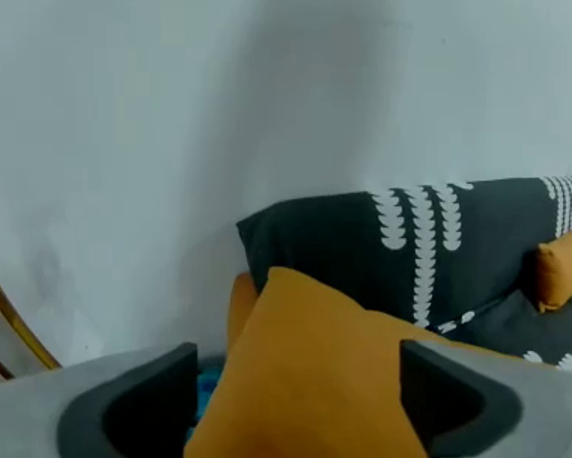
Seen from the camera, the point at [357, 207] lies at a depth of 341 millimetres.
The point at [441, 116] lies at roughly 342 millimetres from the camera.
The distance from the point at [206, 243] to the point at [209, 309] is 140 millimetres.
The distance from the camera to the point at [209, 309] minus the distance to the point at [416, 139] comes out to 64 millimetres.
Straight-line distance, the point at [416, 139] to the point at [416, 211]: 131 millimetres.
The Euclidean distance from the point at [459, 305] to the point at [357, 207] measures 335 millimetres.
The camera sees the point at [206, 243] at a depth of 371 millimetres.
